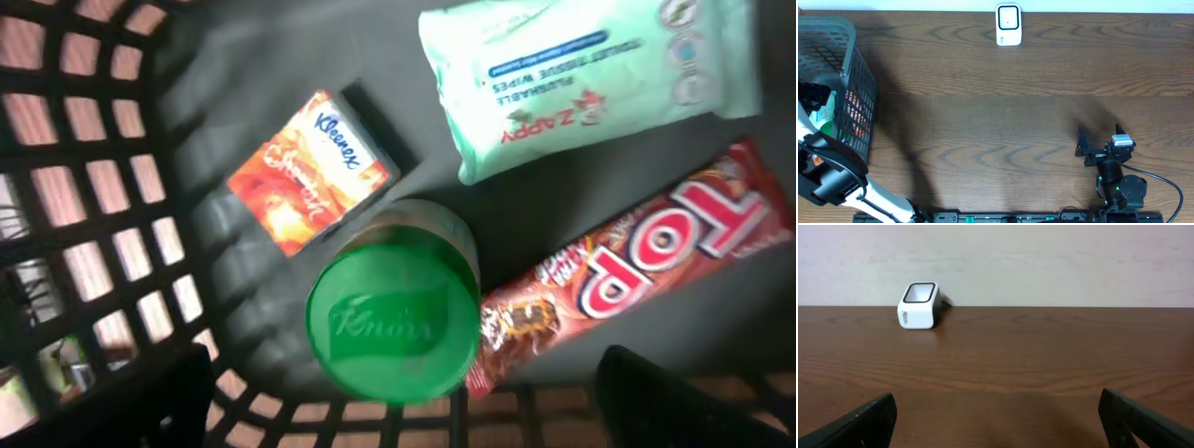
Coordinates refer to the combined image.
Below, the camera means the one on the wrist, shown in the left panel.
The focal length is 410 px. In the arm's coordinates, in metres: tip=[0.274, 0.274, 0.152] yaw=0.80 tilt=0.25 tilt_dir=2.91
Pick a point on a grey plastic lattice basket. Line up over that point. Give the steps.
Grey plastic lattice basket: pixel (75, 186)
Spot straight below the gripper: (416, 288)
Offset right in the picture ≈ -0.157 m
Offset up in the picture ≈ 0.027 m
Picture right, in the arm's axes = (cos(yaw), sin(yaw)) = (cos(0.80), sin(0.80)) = (0.697, 0.717)
Picture up, in the arm's axes = (-sin(yaw), cos(yaw)) = (-0.717, 0.697)
Move = offset right × picture right + offset up × picture up = -0.157 × (0.697, 0.717) + 0.027 × (-0.717, 0.697) = (-0.129, -0.094) m
Goal = tip + move = (0.274, 0.274) + (-0.129, -0.094) = (0.145, 0.180) m
Distance to move = √((-0.129)² + (-0.094)²) = 0.160 m
Already lined up (within 0.02 m)? 0.160 ≥ 0.02, so no
